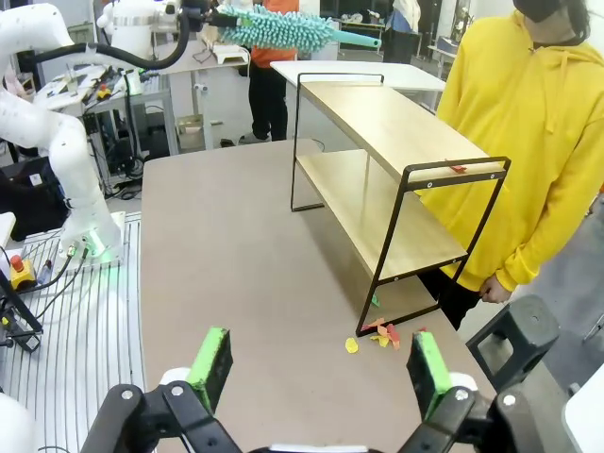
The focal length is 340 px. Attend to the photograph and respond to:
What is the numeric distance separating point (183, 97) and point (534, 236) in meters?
2.441

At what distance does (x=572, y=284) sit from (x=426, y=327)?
1615 millimetres

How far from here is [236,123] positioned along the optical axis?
8.326 ft

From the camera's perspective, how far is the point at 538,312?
0.696 metres

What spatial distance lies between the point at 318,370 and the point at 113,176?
2.458 meters

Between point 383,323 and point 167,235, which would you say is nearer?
point 383,323

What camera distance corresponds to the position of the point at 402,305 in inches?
24.60

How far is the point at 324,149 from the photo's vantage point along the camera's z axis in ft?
3.735

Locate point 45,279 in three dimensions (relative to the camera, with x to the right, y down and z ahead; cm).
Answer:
(-76.1, 13.7, 86.8)

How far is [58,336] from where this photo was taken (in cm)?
74.7

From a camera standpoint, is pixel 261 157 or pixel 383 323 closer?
pixel 383 323

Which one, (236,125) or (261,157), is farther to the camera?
(236,125)

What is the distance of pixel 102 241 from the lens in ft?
2.982

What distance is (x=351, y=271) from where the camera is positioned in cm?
70.5

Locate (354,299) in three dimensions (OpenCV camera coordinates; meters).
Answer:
(0.118, 0.124, 0.650)

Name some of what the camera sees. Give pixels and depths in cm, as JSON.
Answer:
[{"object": "shelf", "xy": [396, 132], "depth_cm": 44.4}]

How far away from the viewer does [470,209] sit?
58.4 cm

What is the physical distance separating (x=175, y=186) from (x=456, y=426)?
1048 millimetres
